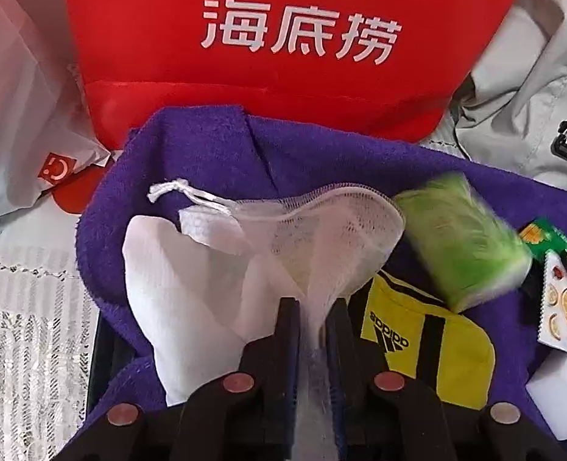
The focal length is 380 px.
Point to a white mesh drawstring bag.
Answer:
(316, 230)

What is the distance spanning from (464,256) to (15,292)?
237 mm

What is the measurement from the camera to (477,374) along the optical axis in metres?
0.15

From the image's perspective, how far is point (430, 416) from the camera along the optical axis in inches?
2.53

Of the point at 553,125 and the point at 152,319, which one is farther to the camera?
the point at 553,125

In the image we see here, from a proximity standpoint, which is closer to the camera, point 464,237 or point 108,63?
point 108,63

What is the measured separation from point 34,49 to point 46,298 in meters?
0.13

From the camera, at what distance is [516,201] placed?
23.0 cm

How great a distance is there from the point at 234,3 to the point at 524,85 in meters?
0.20

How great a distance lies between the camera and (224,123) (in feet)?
0.61

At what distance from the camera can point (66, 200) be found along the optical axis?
7.43 inches

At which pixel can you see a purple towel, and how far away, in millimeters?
[316,156], 205 millimeters

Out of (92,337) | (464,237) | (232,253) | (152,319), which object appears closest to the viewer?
(152,319)

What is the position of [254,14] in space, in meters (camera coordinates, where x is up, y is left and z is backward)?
(0.096, 0.014, -0.147)

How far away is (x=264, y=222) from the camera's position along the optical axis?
139 mm

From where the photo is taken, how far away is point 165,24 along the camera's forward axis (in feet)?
0.48

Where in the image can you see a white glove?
(189, 278)

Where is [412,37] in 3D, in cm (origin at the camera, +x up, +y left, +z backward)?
(9.9, -6.5, -16.5)

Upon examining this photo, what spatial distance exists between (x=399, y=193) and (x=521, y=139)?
0.11 metres

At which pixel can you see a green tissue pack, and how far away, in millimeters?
(463, 242), 183 millimeters

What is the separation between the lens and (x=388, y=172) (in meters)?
0.21
